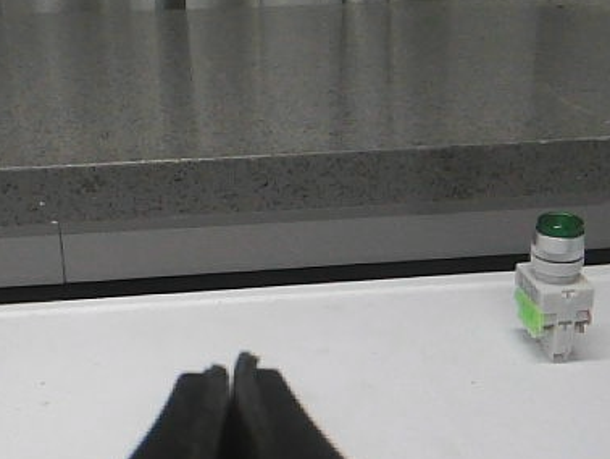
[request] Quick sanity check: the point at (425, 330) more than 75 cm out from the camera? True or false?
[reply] False.
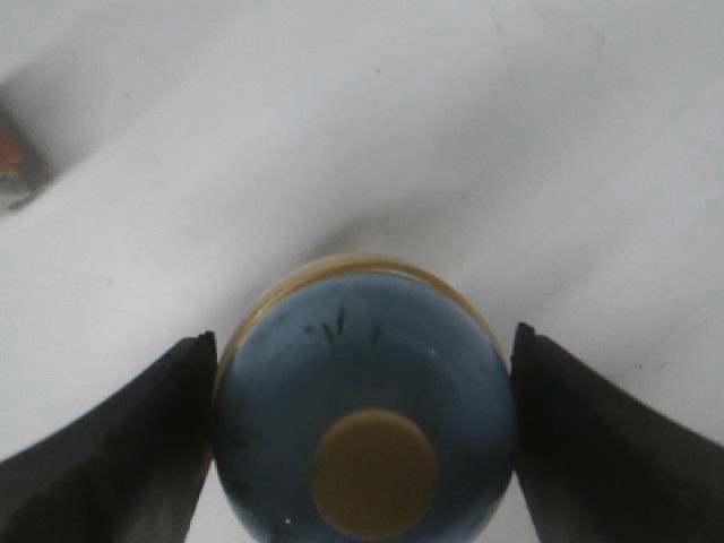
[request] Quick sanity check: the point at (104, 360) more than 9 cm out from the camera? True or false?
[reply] True.
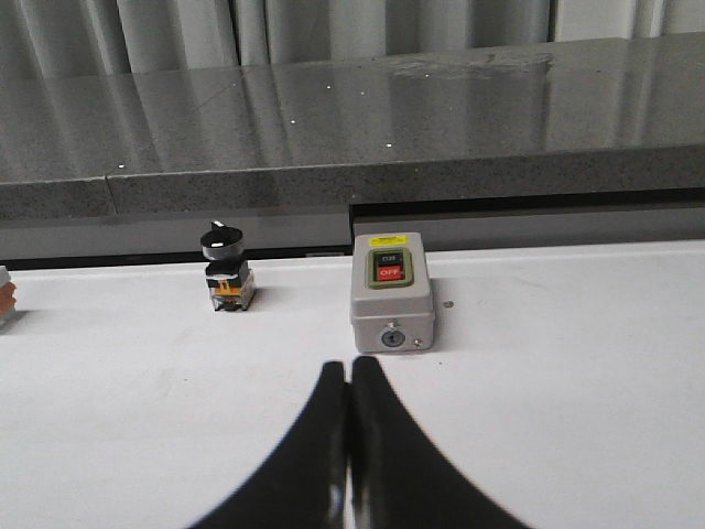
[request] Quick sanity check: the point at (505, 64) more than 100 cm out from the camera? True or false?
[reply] False.
